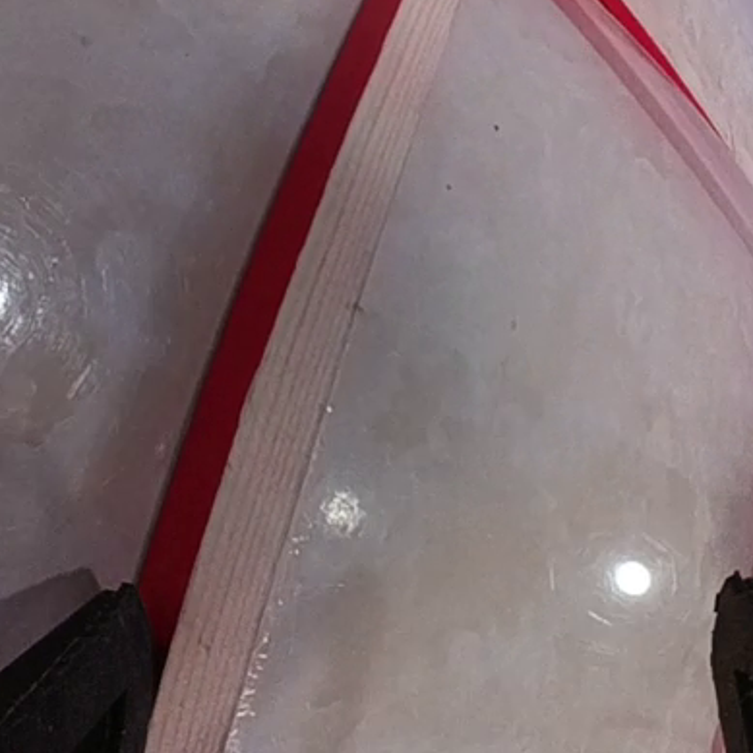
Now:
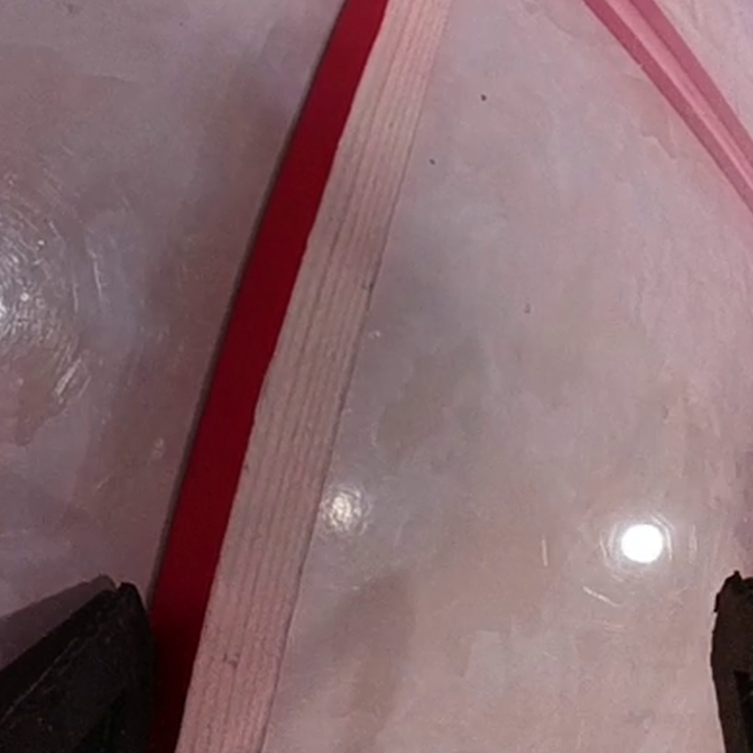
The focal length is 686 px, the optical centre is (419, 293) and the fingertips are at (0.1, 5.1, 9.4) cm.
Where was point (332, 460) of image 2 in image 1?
[311, 464]
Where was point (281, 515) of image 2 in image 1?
[259, 513]
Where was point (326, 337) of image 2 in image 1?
[309, 350]
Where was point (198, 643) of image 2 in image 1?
[175, 627]
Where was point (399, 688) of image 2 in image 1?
[376, 681]
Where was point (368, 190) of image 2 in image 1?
[358, 213]
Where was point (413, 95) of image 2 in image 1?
[406, 123]
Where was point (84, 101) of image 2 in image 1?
[94, 128]
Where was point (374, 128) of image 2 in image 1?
[367, 155]
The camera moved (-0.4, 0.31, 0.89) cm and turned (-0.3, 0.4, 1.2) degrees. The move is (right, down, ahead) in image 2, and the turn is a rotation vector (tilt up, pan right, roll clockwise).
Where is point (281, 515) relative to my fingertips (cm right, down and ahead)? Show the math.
Same point in image 1: (259, 513)
Lens distortion: too large to triangulate
Depth ~ 11.1 cm
Right of the camera ~ -2.4 cm
Down from the camera ~ 3.8 cm
From the fingertips = (right, down, depth) - fingertips = (-2.4, 3.8, 11.1) - (0.1, 5.1, 9.4) = (-2.5, -1.3, 1.7) cm
If I closed now, would that point be between the fingertips? no
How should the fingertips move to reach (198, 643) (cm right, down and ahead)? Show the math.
Same point in image 1: (175, 627)
Lens distortion: too large to triangulate
Depth ~ 9.6 cm
Right of the camera ~ -3.5 cm
Down from the camera ~ 5.6 cm
From the fingertips = (right, down, depth) - fingertips = (-3.5, 5.6, 9.6) - (0.1, 5.1, 9.4) = (-3.6, 0.5, 0.2) cm
If I closed now, would that point be between the fingertips? maybe
